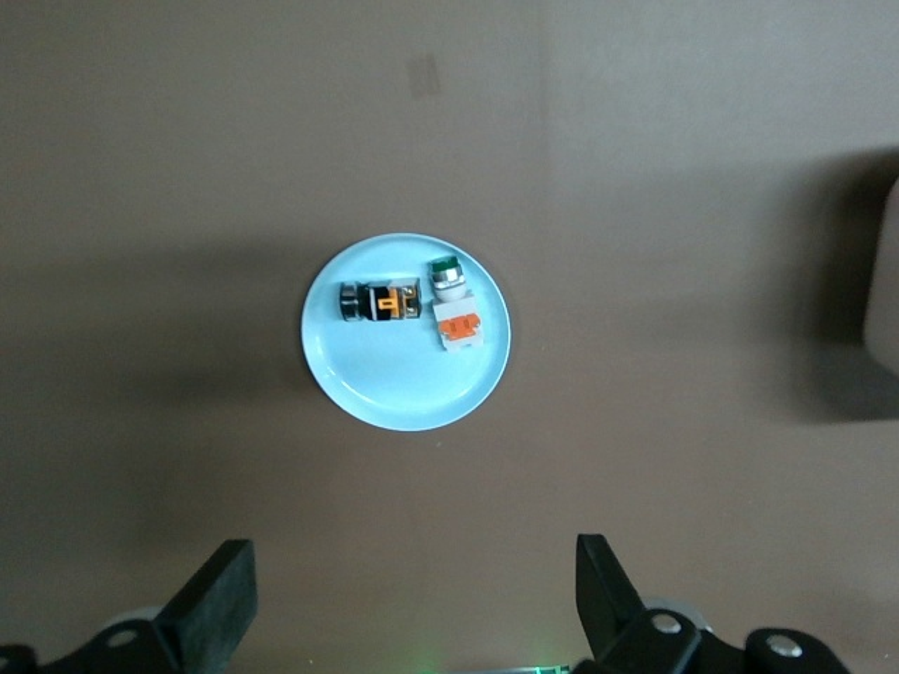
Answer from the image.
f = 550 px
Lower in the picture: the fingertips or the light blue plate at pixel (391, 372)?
the fingertips

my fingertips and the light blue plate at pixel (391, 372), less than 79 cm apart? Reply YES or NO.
YES

